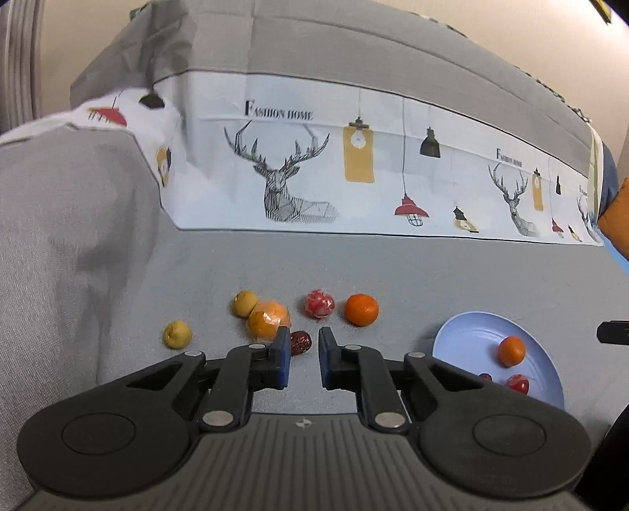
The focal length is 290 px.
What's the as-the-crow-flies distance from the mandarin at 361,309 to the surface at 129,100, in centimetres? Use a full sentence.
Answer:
The distance separating the mandarin at 361,309 and the surface at 129,100 is roughly 47 centimeters.
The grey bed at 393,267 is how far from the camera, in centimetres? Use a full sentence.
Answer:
In this image, the depth of the grey bed at 393,267 is roughly 41 centimeters.
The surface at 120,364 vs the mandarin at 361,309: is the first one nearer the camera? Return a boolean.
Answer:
True
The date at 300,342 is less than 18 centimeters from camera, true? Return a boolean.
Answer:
False
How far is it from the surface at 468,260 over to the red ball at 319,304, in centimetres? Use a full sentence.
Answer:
The straight-line distance between the surface at 468,260 and the red ball at 319,304 is 32 centimeters.
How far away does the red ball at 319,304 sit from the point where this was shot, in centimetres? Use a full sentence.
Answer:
The distance from the camera to the red ball at 319,304 comes out to 30 centimeters.
